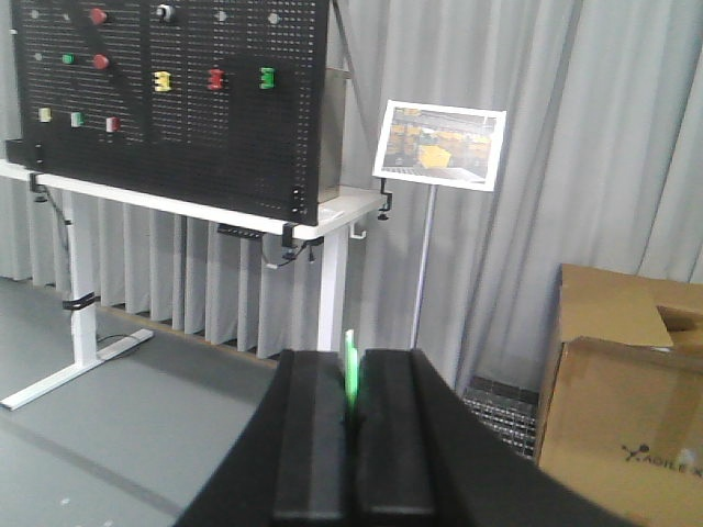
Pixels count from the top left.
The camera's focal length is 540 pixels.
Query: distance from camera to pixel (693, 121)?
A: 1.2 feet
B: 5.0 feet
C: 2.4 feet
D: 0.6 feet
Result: B
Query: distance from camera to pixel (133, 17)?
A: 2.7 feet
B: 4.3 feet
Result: B
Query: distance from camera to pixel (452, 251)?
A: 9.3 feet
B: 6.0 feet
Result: B
